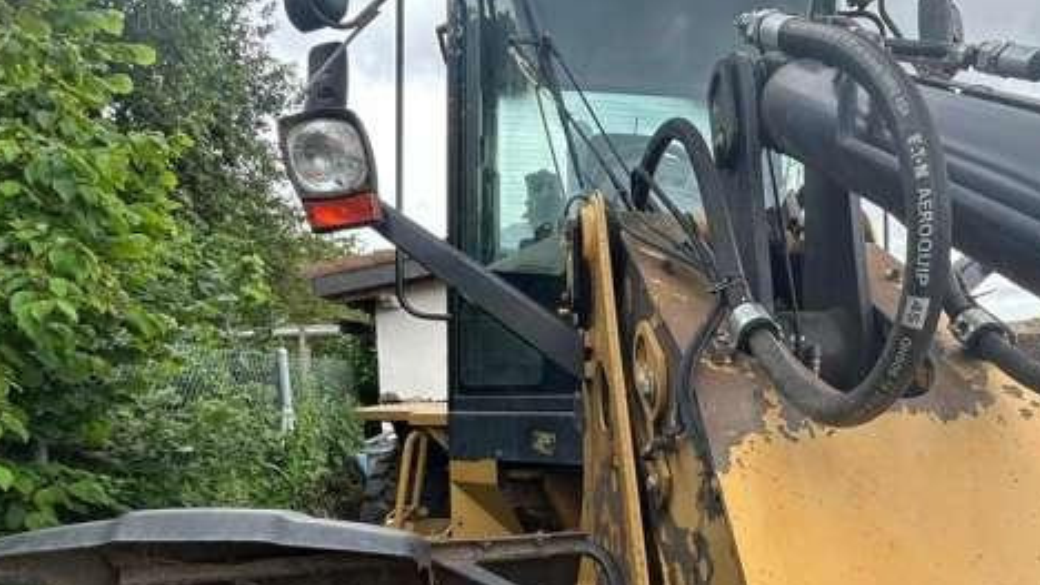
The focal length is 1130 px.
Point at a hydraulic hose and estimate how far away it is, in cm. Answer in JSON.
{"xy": [916, 225], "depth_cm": 144.1}
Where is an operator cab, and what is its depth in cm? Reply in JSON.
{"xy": [563, 87], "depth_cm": 320.2}
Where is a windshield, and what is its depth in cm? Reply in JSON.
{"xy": [614, 47], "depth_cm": 327.0}
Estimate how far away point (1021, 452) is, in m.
1.815
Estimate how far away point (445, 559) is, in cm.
197.8
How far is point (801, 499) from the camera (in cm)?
169.3
